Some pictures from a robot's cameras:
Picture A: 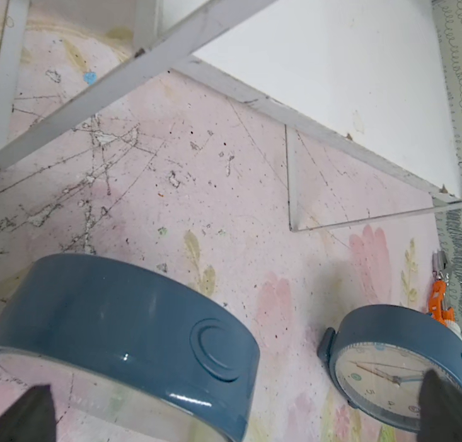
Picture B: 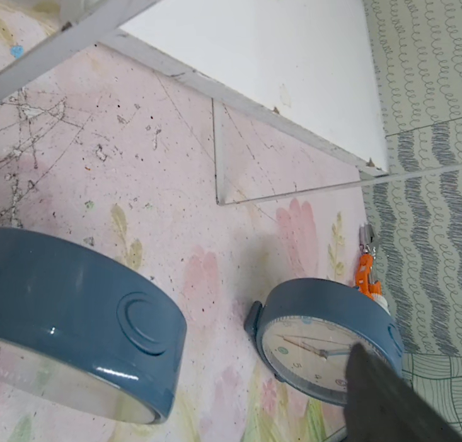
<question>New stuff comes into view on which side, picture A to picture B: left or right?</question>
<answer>right</answer>
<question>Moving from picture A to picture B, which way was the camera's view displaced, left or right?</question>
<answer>right</answer>
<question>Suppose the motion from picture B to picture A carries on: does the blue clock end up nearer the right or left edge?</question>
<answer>right</answer>
